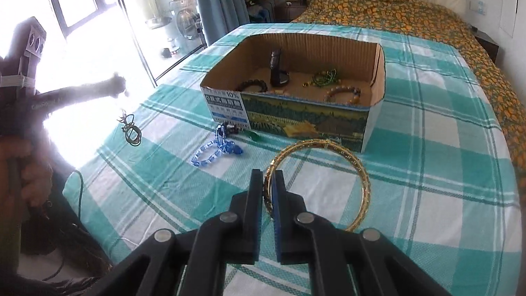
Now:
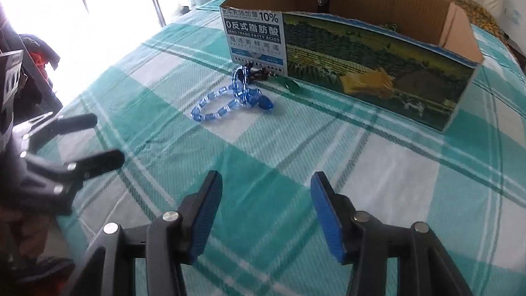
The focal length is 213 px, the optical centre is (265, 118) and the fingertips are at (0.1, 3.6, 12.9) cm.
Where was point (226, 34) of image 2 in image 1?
[207, 103]
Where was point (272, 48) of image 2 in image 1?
[238, 113]
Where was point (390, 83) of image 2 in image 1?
[314, 128]
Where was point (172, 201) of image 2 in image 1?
[189, 216]
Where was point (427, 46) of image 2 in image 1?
[329, 104]
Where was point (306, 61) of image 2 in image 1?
[260, 120]
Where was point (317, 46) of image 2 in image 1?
[264, 111]
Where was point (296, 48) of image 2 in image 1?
[252, 113]
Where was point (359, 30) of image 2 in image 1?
[286, 101]
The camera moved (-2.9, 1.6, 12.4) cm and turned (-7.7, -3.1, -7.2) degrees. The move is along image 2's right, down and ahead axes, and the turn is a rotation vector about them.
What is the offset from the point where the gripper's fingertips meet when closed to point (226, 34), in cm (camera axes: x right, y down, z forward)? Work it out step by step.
In image 1: (207, 103)
Lens distortion: too large to triangulate
Depth by eye ≈ 24.8 cm
Right of the camera ≈ -4.8 cm
Down from the camera ≈ -10.4 cm
From the fingertips = (right, down, depth) − fingertips = (-4.8, -10.4, 24.8) − (0.1, 3.6, 12.9) = (-4.9, -14.0, 11.9) cm
Would the fingertips close on that exact spot? no
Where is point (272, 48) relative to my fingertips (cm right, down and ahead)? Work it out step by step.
In image 1: (238, 113)
Lens distortion: small
Corrected for the turn = (238, 113) rotated by (7.7, 3.1, 7.2) degrees = (252, 82)
Parallax in y = 82 − 48 = 34 px
Pixels from centre = 82 − 118 = -36 px
Depth = (focal length × move down − pixels from centre × move ahead) ÷ parallax = (213 × 1.6 − (-36) × 12.4) ÷ 34 = (340.8 − (-446.4)) ÷ 34 = 787.2 ÷ 34 = 23.2 cm
Right of the camera ≈ 0.8 cm
Down from the camera ≈ -7.9 cm
From the fingertips = (right, down, depth) − fingertips = (0.8, -7.9, 23.2) − (0.1, 3.6, 12.9) = (0.7, -11.5, 10.3) cm
Would the fingertips close on that exact spot? no
